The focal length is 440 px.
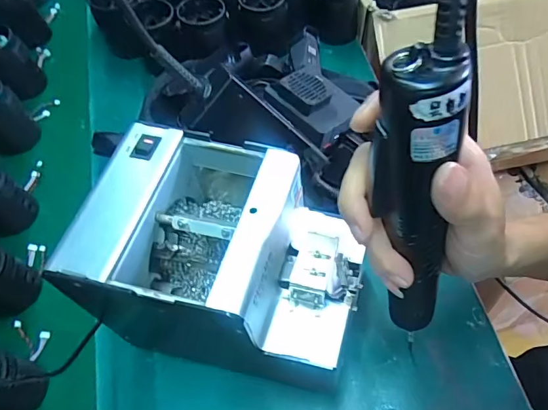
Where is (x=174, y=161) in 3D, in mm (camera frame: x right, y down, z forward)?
(-66, -27, 321)

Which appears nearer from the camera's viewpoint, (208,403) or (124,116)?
(208,403)

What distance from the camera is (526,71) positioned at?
58.7cm

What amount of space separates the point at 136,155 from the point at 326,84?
0.749 feet

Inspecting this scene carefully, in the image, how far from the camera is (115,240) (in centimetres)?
28.7

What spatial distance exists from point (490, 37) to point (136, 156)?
475 millimetres

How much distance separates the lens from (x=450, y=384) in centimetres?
33.4

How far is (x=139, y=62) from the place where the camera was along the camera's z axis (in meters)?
0.616

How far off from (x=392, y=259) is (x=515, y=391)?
0.644 feet

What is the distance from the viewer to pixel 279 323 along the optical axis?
1.003 feet

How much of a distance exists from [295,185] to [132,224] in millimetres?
110

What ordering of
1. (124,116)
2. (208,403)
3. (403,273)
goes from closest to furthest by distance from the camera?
(403,273) → (208,403) → (124,116)

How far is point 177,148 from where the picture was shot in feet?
1.060

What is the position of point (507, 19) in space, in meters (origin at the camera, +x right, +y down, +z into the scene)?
(0.297, -0.231, 0.559)

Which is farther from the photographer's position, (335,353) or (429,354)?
(429,354)

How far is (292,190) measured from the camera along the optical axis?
0.320 metres

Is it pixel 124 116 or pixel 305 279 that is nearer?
pixel 305 279

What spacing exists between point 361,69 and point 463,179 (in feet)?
1.443

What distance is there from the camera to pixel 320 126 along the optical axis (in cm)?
43.2

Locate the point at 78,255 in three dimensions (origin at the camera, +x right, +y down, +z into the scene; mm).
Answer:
(-114, 33, 279)

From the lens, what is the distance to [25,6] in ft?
2.147

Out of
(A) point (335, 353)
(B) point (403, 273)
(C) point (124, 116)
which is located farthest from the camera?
(C) point (124, 116)

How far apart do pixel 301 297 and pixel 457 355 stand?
154 millimetres
